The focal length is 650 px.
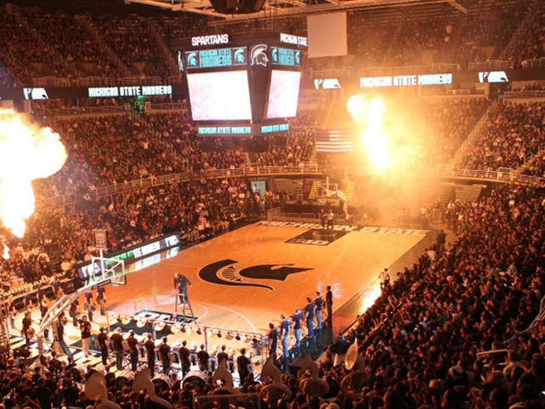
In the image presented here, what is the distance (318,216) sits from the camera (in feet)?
119

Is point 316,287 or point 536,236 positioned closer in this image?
point 536,236

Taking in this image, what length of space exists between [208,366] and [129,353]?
247 cm

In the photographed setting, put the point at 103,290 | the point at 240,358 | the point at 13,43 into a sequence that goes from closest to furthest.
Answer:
the point at 240,358 < the point at 103,290 < the point at 13,43

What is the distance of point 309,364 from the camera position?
10368 mm

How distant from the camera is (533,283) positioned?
13418 millimetres

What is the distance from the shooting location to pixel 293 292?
23440 mm

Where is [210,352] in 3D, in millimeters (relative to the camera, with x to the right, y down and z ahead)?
(-1725, 4109, 18086)

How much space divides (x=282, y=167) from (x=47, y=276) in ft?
59.6

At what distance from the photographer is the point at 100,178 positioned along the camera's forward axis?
3311 cm

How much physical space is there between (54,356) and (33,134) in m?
6.21

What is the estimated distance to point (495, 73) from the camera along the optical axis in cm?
3656

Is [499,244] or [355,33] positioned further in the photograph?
[355,33]

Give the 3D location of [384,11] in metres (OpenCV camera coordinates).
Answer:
(7.82, -13.49, 46.10)

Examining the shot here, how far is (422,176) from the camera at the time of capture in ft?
119

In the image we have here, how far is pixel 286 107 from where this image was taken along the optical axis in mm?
25824

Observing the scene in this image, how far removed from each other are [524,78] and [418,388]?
3151 cm

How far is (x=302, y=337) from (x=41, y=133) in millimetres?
9473

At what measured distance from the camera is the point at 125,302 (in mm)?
23151

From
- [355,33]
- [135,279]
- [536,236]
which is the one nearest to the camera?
[536,236]

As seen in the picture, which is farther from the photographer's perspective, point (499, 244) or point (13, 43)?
point (13, 43)

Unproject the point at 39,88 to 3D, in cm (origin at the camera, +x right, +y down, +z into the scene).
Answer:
(-1206, -601, 3335)

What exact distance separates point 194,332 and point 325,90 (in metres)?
29.7
